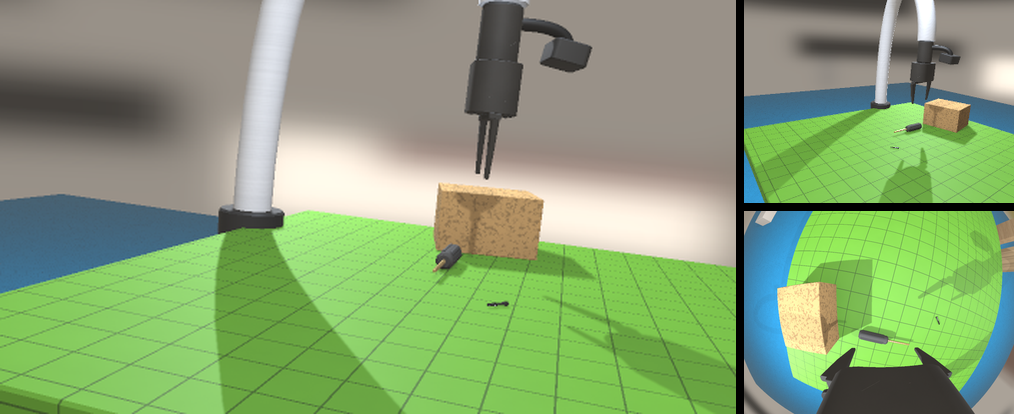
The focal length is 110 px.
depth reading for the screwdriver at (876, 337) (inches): 8.8
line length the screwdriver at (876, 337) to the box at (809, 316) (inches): 5.5
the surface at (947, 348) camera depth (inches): 10.1
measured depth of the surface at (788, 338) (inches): 6.4
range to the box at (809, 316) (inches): 6.1
